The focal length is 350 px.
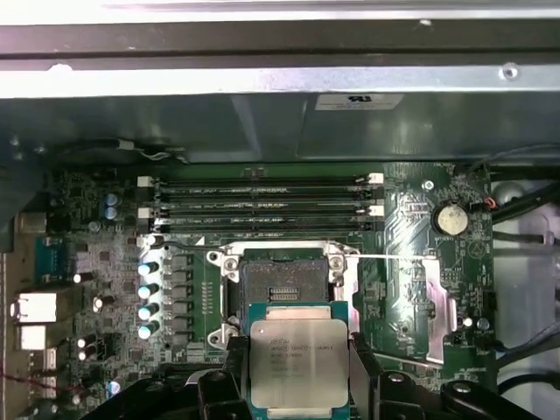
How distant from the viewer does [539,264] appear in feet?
0.816

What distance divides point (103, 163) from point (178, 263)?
8.3 cm

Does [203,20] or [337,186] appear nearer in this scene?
[203,20]

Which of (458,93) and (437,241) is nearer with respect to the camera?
(458,93)

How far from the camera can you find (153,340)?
0.766 feet

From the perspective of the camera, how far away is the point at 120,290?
9.25 inches

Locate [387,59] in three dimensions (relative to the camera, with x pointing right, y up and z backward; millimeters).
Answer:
(28, 39, -87)

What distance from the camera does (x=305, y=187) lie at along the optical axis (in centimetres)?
23.5

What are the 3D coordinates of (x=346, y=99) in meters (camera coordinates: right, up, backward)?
(0.024, 0.041, -0.124)

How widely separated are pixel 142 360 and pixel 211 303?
0.200 feet

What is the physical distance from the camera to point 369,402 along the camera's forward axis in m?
0.113

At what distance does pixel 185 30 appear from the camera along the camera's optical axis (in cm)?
8.7

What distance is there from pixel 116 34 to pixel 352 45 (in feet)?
0.196

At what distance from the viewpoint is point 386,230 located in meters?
0.236

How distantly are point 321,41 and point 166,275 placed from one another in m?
0.191

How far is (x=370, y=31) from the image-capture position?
0.087 m

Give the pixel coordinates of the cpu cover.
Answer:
(435, 293)
